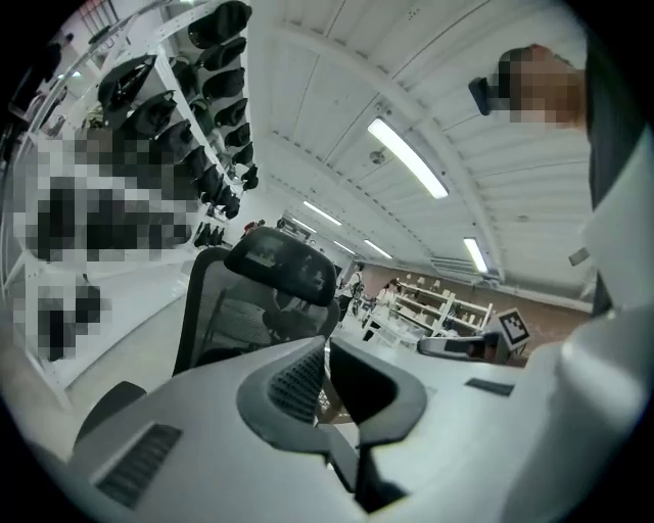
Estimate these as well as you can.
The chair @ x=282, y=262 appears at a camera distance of forty-eight centimetres.
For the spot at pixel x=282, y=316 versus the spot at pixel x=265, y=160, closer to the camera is the spot at pixel x=282, y=316.
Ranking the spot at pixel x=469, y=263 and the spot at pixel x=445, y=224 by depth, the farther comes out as the spot at pixel x=469, y=263.
